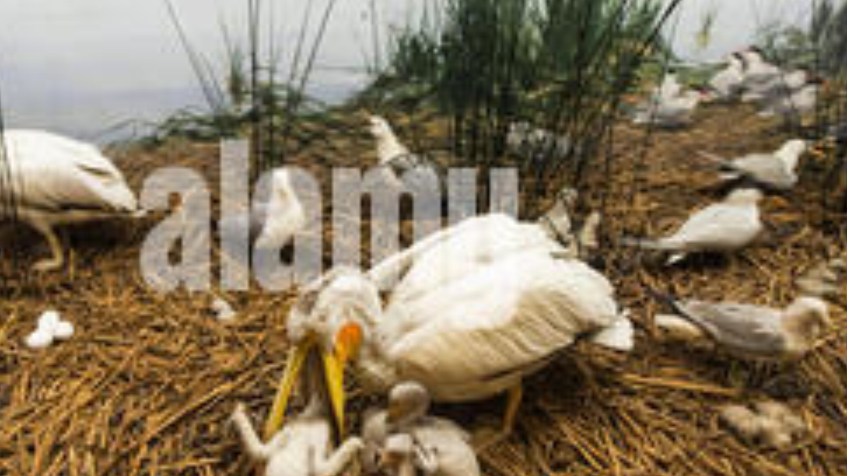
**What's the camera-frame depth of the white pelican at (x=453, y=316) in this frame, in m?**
The z-distance from the camera to the white pelican at (x=453, y=316) is 2.02 m.

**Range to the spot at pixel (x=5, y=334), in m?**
The spot at pixel (x=5, y=334) lies at roughly 2.53 m from the camera.

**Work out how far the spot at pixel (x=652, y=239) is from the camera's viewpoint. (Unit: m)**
The camera sees the spot at pixel (x=652, y=239) at a depth of 2.63 m.

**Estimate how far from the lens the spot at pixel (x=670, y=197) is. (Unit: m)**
The distance between the lens and the spot at pixel (x=670, y=197) is 2.78 m.

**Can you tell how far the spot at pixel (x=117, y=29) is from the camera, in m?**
In camera coordinates, the spot at pixel (x=117, y=29) has a depth of 2.73 m.

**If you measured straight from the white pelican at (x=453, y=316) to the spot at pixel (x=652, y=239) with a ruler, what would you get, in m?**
The distance from the white pelican at (x=453, y=316) to the spot at pixel (x=652, y=239) is 0.92 m.

